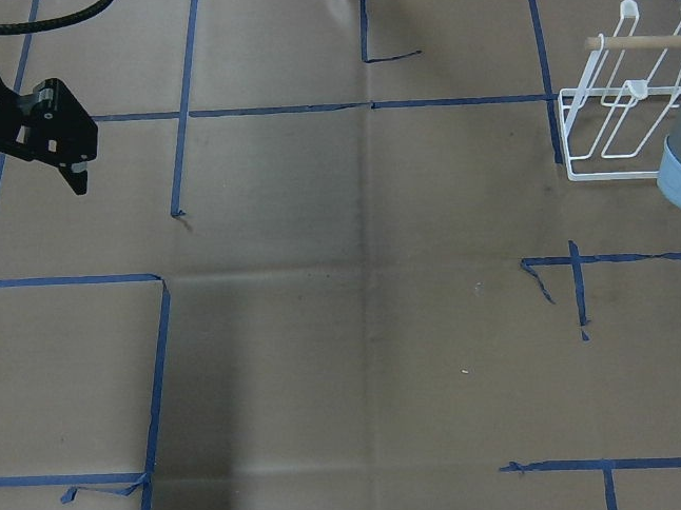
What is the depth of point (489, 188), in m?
0.916
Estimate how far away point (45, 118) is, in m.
0.483
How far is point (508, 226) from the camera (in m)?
0.901
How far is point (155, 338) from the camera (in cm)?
86.3
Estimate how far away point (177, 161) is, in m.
0.961
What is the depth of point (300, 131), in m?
0.970
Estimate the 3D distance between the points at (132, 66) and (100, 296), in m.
0.350
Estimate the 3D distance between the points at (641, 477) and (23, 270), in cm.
75.4
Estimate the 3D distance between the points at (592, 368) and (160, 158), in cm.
59.8
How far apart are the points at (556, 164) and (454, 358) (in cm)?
29.1
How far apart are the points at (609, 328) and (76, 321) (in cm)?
62.2
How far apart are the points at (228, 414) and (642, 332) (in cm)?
47.6
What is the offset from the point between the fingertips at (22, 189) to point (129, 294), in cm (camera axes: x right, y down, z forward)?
-1.4, 8.8, 32.0
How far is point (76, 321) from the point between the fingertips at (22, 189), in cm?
33.5
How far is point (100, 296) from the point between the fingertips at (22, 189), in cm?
33.6
